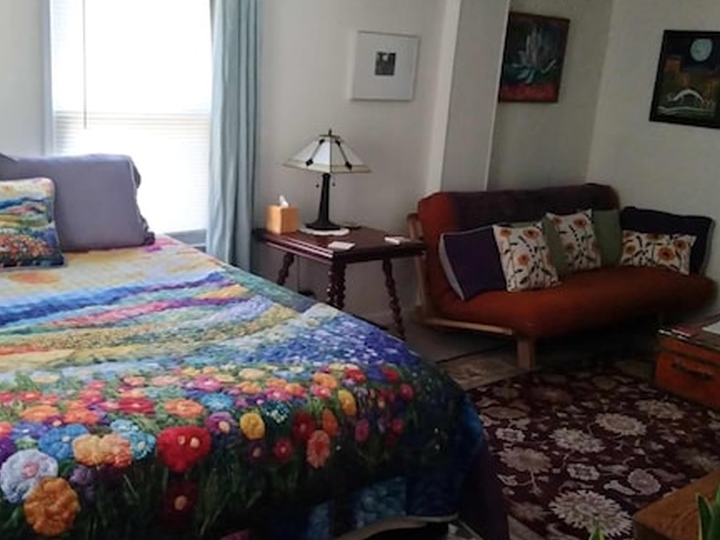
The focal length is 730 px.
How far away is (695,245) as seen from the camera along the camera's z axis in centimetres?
476

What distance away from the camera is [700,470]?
301 centimetres

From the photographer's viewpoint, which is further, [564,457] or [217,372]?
[564,457]

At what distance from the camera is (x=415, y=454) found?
1.96 m

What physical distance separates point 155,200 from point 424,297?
1622 millimetres

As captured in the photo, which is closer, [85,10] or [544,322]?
[85,10]

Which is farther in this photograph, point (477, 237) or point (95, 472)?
point (477, 237)

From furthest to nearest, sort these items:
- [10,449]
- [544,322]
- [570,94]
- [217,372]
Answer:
[570,94] → [544,322] → [217,372] → [10,449]

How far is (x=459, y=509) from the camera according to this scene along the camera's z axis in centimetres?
213

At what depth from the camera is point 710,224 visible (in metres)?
4.82

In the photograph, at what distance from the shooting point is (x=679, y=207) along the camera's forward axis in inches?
199

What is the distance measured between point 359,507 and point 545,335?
216 centimetres

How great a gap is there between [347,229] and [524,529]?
1866mm

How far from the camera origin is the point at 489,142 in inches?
182

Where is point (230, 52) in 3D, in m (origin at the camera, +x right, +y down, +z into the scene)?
(-0.61, -1.02, 3.38)

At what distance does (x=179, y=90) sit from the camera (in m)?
3.39

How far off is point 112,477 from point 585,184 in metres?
4.58

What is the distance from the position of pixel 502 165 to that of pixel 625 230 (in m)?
0.92

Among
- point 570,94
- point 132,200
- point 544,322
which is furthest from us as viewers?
point 570,94

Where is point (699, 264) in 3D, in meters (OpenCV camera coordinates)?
(2.13, -0.04, 4.79)

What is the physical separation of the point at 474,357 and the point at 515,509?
4.88 ft

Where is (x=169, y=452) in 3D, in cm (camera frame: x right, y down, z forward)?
(-40, 38, 149)

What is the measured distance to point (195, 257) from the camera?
290cm
